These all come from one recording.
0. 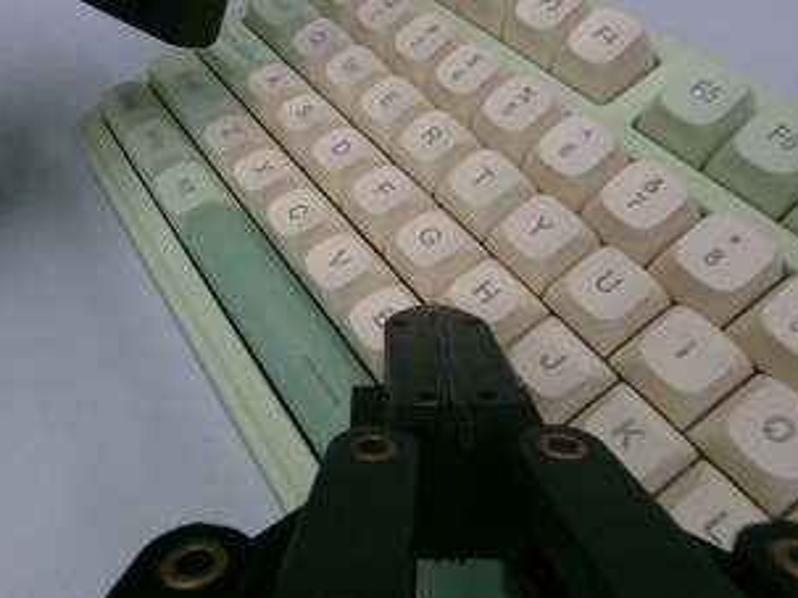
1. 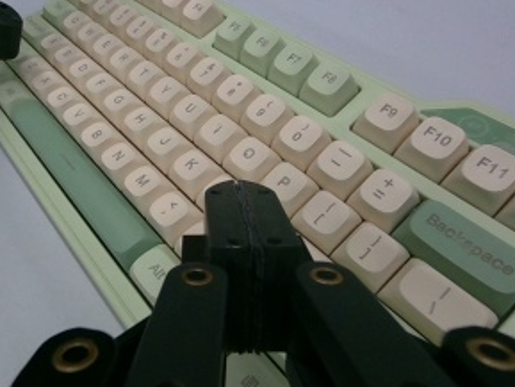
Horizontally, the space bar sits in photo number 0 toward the left.
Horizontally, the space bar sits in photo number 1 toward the left.
